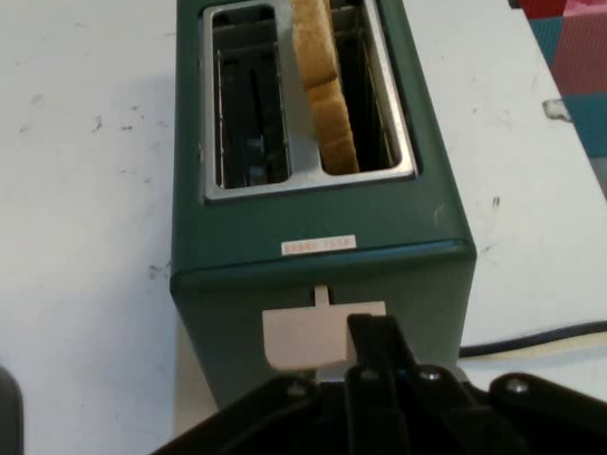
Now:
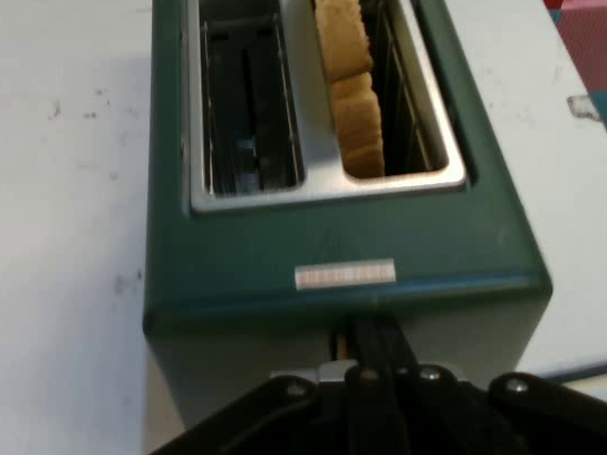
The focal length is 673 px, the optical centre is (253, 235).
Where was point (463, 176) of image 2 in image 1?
[413, 168]
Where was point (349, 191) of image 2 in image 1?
[325, 181]
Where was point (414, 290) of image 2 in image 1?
[371, 254]
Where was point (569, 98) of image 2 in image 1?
[544, 102]
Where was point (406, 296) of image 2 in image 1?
[365, 260]
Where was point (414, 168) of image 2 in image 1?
[384, 166]
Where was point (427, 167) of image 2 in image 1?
[391, 164]
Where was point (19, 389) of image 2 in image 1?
[72, 357]
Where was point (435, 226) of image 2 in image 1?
[389, 207]
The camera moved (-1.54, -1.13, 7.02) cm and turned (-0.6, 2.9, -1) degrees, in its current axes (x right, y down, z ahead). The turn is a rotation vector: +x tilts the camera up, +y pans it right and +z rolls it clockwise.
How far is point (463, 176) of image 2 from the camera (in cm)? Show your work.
In image 1: (413, 168)
Lens distortion: small
Corrected for the turn = (413, 168) rotated by (0.6, -2.9, 1) degrees = (379, 164)
Disparity in x = 379 - 463 = -84 px
Pixels from centre = 379 - 253 = 126 px
Depth = (focal length · move right - pixels from centre · move ahead) / disparity = (673 · (-1.54) - 126 · 7.02) / (-84) = (-1036.42 - 884.52) / (-84) = -1920.94 / (-84) = 22.9 cm
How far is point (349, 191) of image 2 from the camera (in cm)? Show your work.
In image 1: (325, 181)
Lens distortion: small
Corrected for the turn = (325, 181) rotated by (0.6, -2.9, 1) degrees = (292, 175)
Disparity in x = 292 - 349 = -57 px
Pixels from centre = 292 - 253 = 39 px
Depth = (focal length · move right - pixels from centre · move ahead) / disparity = (673 · (-1.54) - 39 · 7.02) / (-57) = (-1036.42 - 273.78) / (-57) = -1310.2 / (-57) = 23.0 cm
